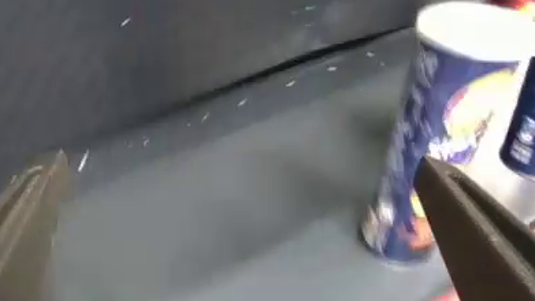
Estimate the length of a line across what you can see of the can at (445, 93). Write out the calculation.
True span ≈ 20.5 cm
Edges: (369, 247), (490, 5)
Apparent span = √((490 - 369)² + (247 - 5)²) = 271 px
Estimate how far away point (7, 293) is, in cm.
8.6
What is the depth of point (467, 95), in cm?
26.7
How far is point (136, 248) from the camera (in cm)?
40.1
